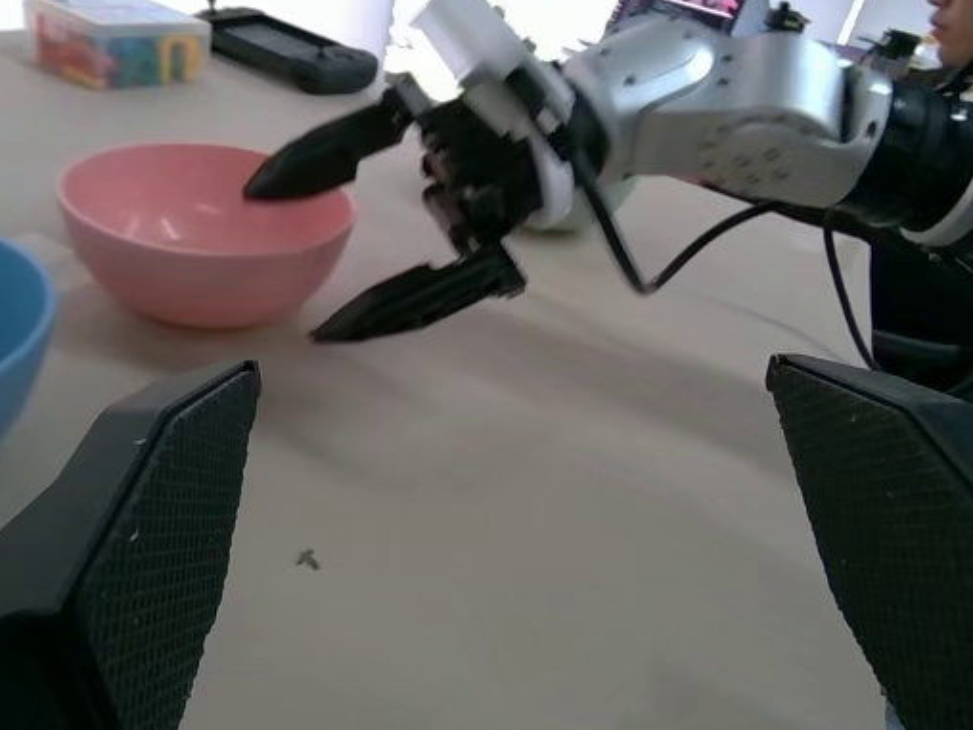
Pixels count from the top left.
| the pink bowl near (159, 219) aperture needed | 0.113m. |
